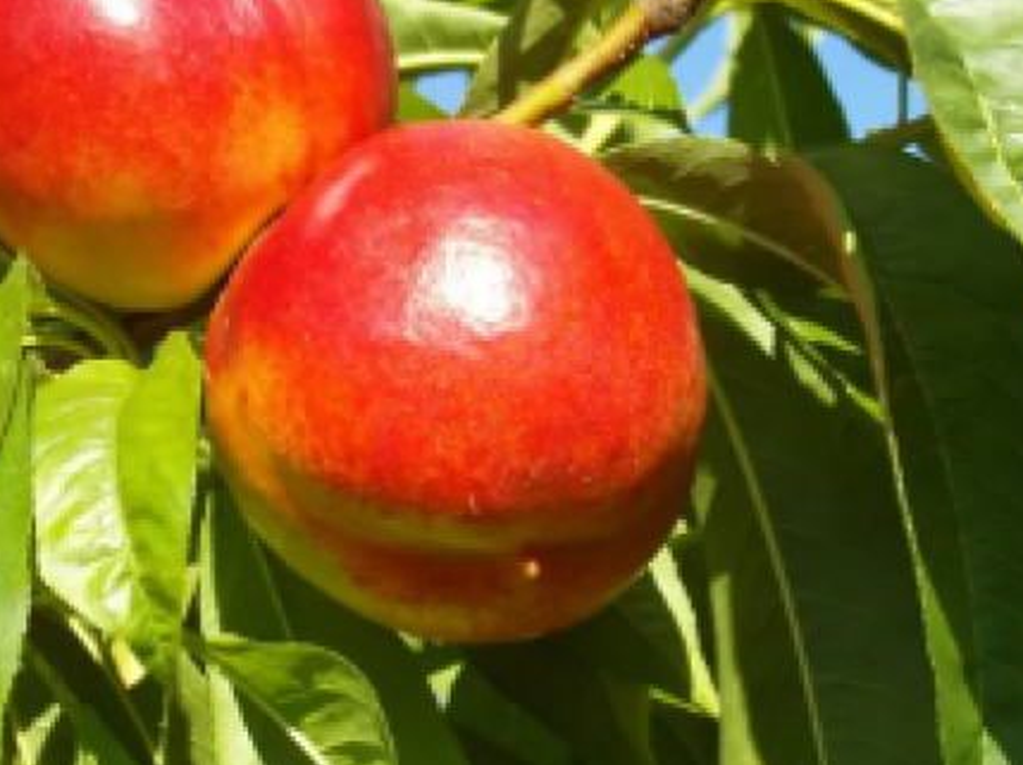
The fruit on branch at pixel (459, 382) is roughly seven centimetres across.
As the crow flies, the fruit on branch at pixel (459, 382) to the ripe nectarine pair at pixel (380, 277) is two centimetres.
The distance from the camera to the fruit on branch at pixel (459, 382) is fifty centimetres.
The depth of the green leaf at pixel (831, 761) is fifty-three centimetres.
